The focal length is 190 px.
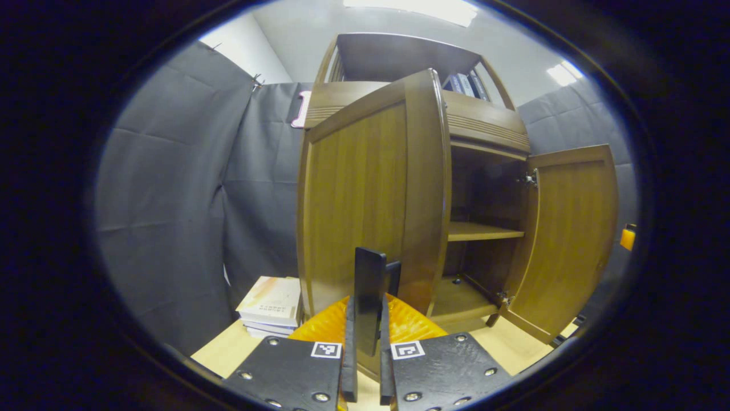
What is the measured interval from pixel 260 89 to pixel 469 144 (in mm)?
1392

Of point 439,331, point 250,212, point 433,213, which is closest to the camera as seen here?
point 439,331

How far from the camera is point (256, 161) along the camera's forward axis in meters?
0.866

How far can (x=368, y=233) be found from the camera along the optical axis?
0.182 meters

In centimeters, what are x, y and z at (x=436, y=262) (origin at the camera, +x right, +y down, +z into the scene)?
(5.2, 4.5, 12.2)

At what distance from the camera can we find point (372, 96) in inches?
6.99

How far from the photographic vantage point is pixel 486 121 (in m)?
0.340

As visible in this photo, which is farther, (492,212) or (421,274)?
(492,212)

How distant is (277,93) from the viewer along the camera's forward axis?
0.922 m

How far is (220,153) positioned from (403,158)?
103.1 centimetres

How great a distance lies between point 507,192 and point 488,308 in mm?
460

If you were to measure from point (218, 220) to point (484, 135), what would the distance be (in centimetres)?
114.9

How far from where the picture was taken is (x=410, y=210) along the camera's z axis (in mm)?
144

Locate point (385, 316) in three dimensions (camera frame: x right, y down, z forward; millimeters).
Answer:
(12, 75, 93)

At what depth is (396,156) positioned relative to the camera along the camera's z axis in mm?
158

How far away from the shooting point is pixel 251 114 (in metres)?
0.854

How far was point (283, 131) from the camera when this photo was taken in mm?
924

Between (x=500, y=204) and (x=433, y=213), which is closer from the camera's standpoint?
(x=433, y=213)

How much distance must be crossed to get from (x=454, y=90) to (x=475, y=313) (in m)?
0.948

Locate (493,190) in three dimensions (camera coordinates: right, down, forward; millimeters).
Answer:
(469, -76, 546)

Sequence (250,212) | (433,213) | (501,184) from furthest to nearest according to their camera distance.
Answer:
1. (250,212)
2. (501,184)
3. (433,213)

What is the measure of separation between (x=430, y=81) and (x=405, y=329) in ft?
0.688
